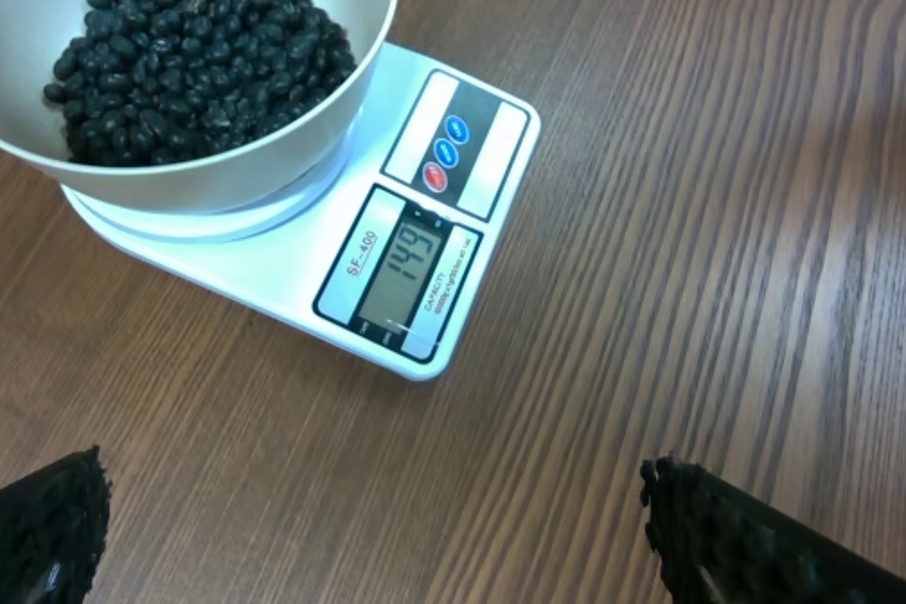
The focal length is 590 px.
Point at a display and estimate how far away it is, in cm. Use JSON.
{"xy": [416, 245], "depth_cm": 26.3}
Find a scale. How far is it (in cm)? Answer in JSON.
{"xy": [356, 256], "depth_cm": 25.7}
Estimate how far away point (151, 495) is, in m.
0.24
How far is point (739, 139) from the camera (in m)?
0.31
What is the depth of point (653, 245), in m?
0.29
